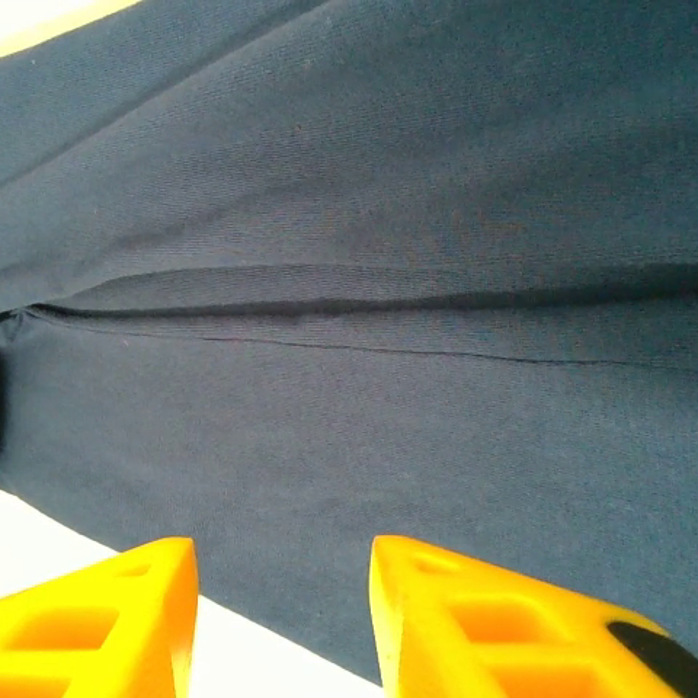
The gap between the jaw tips and the navy cloth @ <281, 282> is about 8.9 cm.
